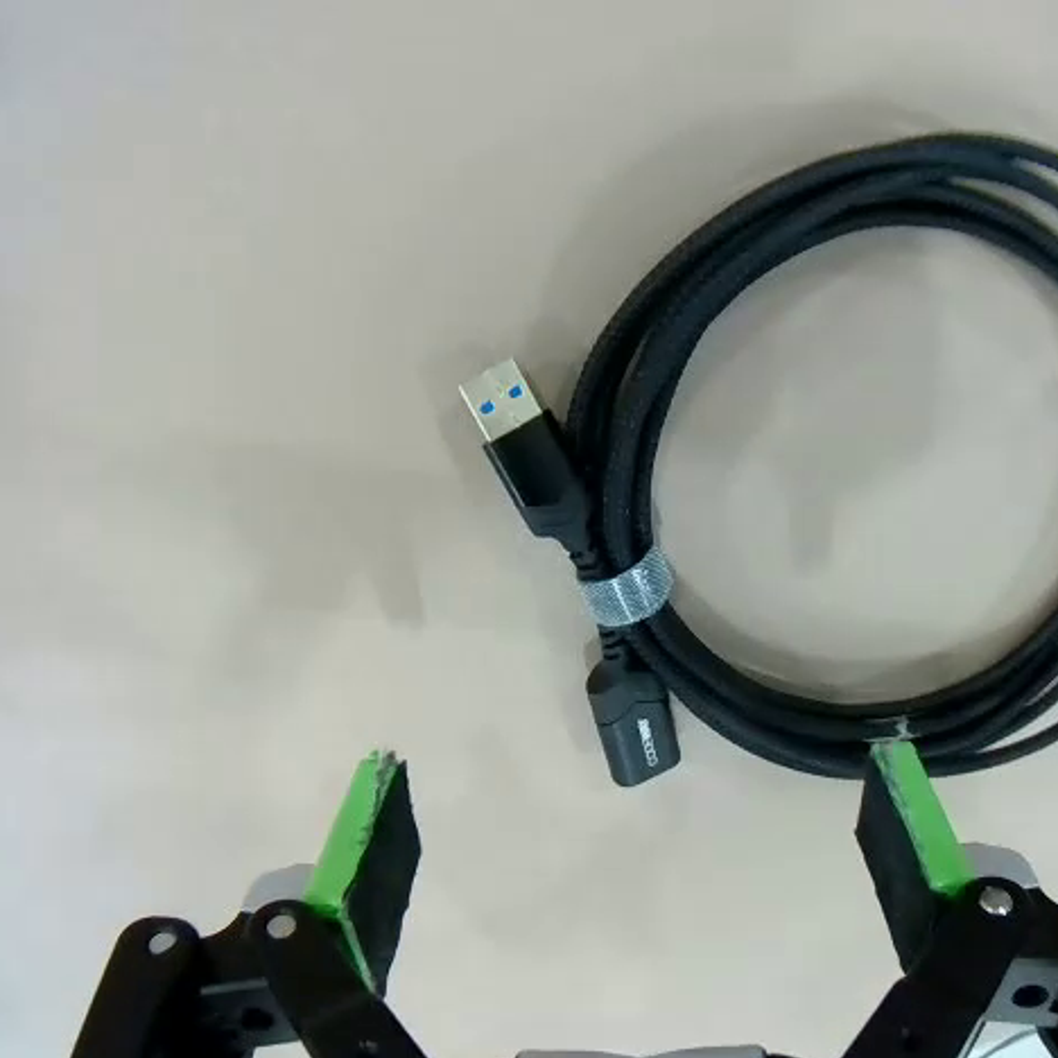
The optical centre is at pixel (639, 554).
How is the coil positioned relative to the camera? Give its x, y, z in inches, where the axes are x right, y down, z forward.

(2.2, -2.7, 5.4)

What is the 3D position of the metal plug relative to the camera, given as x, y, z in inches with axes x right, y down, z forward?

(-0.9, -1.0, 5.8)

